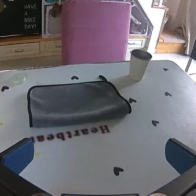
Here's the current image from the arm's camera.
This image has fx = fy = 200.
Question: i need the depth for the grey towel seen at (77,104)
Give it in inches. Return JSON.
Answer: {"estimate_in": 23.9}

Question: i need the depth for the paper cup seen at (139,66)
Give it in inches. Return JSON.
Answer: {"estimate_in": 28.6}

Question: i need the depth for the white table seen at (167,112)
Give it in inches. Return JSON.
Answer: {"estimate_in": 25.3}

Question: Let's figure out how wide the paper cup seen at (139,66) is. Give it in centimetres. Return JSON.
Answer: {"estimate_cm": 6.6}

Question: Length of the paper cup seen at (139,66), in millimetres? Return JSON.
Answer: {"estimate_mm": 120}

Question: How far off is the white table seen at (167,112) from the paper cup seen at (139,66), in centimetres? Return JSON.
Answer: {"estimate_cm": 20.3}

